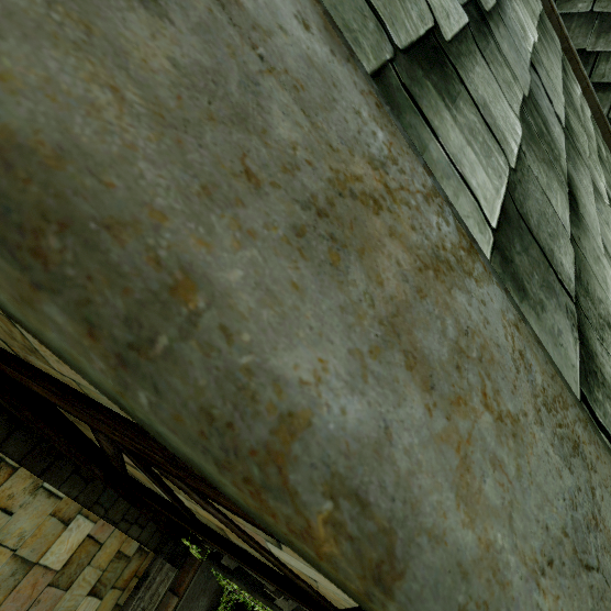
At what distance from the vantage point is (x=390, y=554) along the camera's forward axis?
46 centimetres

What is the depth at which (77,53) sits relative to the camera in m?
0.35

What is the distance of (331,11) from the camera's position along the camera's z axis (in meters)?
1.03

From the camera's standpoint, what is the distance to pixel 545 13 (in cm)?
645

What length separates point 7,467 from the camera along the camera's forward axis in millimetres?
3060

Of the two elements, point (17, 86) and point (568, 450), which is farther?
point (568, 450)

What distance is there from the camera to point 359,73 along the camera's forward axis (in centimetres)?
76

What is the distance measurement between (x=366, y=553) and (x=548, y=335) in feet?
4.96

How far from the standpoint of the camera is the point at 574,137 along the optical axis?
13.7 feet

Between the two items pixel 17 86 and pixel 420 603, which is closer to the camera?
pixel 17 86

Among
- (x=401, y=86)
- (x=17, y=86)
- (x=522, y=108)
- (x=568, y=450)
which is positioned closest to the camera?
(x=17, y=86)

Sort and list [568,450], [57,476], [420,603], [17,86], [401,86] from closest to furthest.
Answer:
[17,86], [420,603], [568,450], [401,86], [57,476]

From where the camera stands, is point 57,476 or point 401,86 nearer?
point 401,86

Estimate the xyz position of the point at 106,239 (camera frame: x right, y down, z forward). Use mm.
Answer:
(-191, -64, 328)

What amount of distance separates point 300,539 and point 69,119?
512 millimetres

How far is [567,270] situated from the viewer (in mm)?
2098

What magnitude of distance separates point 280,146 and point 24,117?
0.32 metres

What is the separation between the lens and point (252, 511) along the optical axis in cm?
43

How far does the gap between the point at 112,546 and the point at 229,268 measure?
556 centimetres

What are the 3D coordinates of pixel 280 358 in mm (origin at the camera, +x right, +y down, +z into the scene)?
(-31, 64, 427)

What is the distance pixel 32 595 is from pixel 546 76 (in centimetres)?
786

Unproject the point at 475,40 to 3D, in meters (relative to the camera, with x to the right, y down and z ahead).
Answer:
(1.05, -1.65, 2.18)

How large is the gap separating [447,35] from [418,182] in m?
1.61
